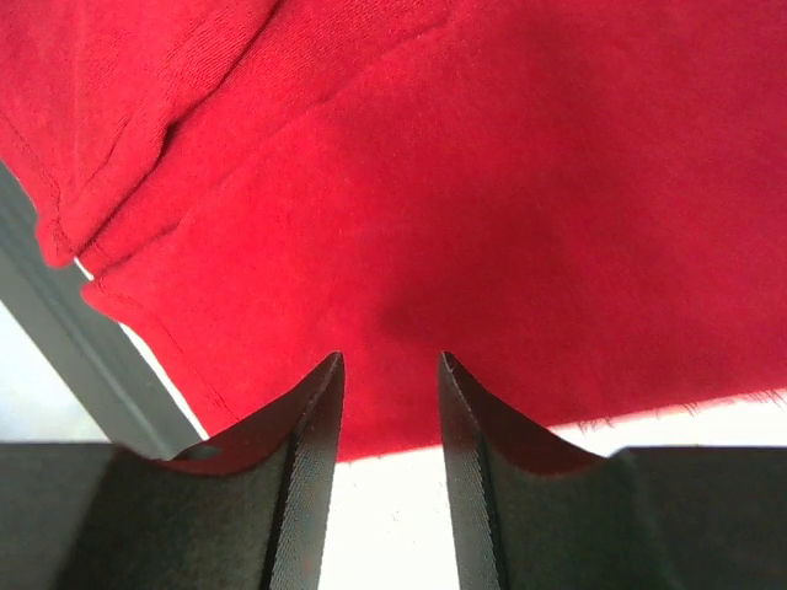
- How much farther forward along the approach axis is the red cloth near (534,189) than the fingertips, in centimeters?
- 2.1 centimeters
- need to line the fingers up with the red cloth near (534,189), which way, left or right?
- right
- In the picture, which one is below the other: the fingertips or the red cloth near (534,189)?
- the fingertips
